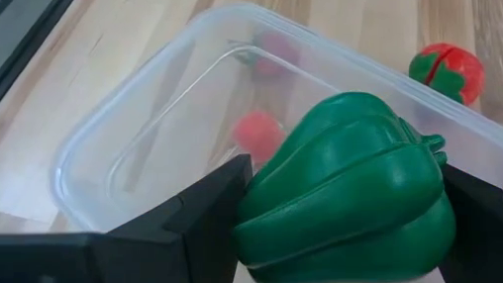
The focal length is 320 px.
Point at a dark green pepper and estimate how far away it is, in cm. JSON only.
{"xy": [350, 189], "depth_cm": 6.9}
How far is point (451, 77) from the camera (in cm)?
19.0
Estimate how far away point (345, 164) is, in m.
0.074
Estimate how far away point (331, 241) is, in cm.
7.3
